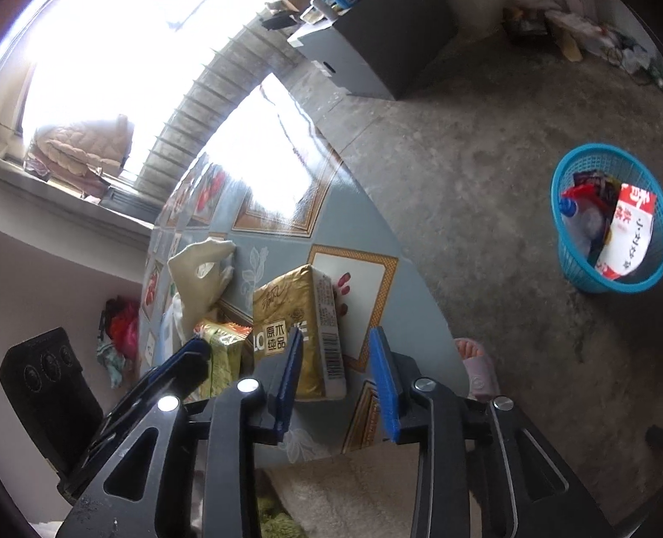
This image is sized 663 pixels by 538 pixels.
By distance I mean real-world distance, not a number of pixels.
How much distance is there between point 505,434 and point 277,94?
17.56 inches

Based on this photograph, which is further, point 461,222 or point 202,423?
point 461,222

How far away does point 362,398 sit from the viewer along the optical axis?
129mm

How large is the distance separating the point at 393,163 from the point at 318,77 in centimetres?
104.0

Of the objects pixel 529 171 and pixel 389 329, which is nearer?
pixel 389 329

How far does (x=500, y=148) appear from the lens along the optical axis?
20.63 inches

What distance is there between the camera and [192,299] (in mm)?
233

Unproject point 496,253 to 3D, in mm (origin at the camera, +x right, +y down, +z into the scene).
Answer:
(357, -36, 487)

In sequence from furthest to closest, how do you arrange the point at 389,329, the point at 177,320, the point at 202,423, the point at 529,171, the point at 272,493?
the point at 529,171, the point at 177,320, the point at 272,493, the point at 389,329, the point at 202,423

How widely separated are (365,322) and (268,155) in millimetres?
227

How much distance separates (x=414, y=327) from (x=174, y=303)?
0.251m

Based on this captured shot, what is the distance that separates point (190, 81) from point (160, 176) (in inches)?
37.13

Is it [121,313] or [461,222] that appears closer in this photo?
[461,222]

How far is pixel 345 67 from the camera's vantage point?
76.6 cm

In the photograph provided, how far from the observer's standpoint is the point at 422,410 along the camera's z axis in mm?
67

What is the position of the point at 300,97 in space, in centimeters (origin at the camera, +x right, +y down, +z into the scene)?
(-19.1, -101.7, 131.2)

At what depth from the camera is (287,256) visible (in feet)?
0.659

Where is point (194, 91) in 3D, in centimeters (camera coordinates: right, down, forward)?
(-110.5, -142.2, 153.4)

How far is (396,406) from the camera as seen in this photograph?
0.069m

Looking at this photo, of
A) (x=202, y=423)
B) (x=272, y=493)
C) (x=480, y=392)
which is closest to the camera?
(x=202, y=423)

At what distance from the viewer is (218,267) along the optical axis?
0.259 m

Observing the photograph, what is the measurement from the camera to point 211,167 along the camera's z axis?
0.415 metres

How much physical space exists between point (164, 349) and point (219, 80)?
7.113 ft
